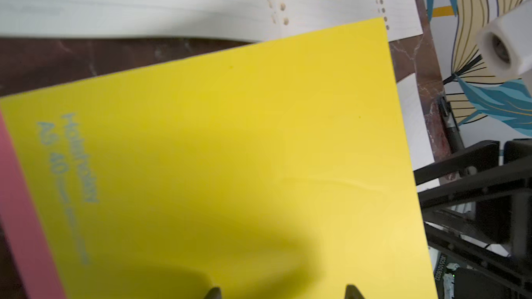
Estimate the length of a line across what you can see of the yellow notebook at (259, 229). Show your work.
True size ≈ 14.5 cm
Edge pixels: (21, 275), (417, 199)
Size in the image = √((417 − 21)² + (275 − 199)²) = 403 px
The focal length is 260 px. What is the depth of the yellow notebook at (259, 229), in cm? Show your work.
Depth = focal length × true size ÷ size in the image = 260 × 14.5 ÷ 403 = 9.4 cm
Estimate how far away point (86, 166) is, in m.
0.082
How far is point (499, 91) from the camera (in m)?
0.491
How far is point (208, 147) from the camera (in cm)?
9.3
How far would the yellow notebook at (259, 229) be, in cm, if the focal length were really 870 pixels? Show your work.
Depth = focal length × true size ÷ size in the image = 870 × 14.5 ÷ 403 = 31.3 cm
